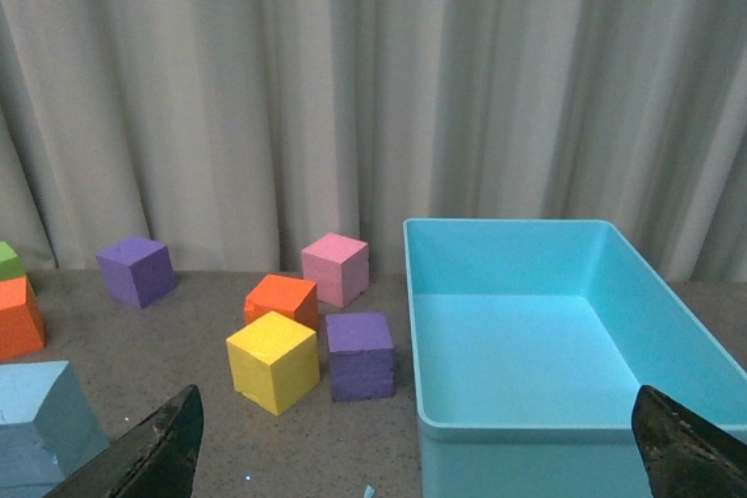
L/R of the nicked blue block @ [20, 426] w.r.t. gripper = left
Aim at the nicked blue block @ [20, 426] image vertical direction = down
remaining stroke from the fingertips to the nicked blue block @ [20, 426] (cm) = 15
